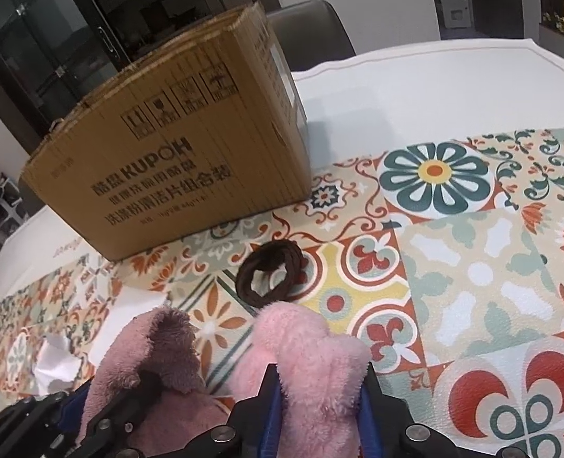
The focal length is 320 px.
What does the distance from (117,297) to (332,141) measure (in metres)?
0.260

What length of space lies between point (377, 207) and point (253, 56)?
0.448 ft

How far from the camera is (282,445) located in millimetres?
96

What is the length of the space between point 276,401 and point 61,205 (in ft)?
0.900

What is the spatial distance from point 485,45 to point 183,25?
3271 millimetres

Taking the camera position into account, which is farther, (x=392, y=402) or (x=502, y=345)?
(x=502, y=345)

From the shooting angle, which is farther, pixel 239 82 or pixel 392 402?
pixel 239 82

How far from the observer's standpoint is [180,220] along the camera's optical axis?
0.275 meters

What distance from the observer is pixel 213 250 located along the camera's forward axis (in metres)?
0.267

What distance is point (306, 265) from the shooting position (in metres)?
0.217

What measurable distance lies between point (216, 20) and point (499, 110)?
0.295 metres

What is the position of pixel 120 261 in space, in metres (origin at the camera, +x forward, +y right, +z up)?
(0.320, -0.176, -0.029)

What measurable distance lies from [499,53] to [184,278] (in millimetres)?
526

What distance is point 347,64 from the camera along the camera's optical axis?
45.3 cm

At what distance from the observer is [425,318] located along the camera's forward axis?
16.0cm

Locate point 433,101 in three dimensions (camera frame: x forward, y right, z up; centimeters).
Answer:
(30.6, 15.8, 14.7)

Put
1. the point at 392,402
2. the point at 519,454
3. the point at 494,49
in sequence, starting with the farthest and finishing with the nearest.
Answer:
the point at 494,49 > the point at 392,402 > the point at 519,454

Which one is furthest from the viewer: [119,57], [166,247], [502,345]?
[119,57]

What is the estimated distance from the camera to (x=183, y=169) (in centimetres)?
23.3

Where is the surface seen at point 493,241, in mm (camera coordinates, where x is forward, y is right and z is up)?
(174, 133, -3)

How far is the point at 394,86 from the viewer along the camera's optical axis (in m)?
0.356

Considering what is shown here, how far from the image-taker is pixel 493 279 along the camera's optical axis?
6.22 inches

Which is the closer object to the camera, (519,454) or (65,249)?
(519,454)
